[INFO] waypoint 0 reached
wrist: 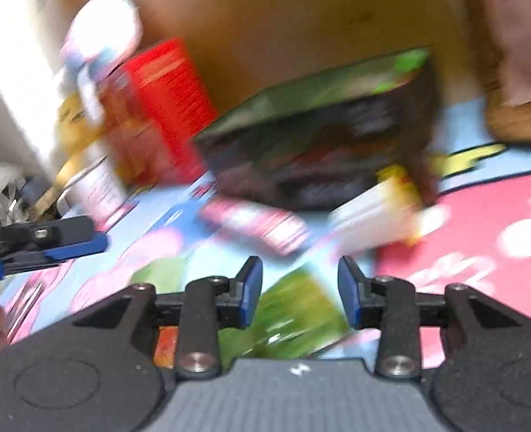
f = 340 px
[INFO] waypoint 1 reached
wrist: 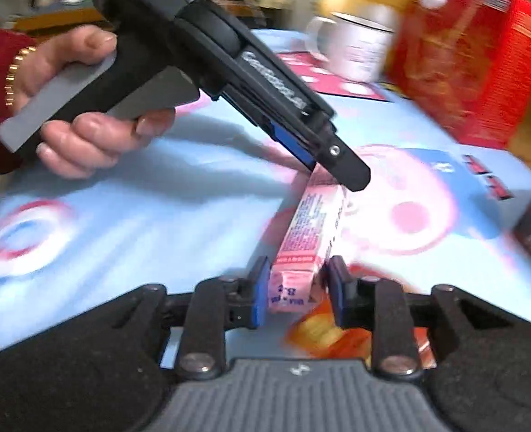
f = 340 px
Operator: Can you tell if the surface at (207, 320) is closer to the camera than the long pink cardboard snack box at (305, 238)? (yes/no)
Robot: Yes
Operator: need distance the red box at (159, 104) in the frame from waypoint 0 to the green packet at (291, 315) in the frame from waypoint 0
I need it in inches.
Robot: Approximately 14.1 inches
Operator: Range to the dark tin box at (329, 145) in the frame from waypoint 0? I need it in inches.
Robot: Approximately 8.7 inches
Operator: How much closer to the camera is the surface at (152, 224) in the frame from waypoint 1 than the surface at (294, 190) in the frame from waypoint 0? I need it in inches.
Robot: 2.7 inches
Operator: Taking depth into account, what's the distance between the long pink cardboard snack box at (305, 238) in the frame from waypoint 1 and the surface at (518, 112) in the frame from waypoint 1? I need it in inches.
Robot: Approximately 15.9 inches
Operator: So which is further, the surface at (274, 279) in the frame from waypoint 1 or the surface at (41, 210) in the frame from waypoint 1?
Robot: The surface at (41, 210) in the frame from waypoint 1
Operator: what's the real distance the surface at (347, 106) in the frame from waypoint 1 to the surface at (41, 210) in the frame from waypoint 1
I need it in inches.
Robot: Approximately 12.7 inches
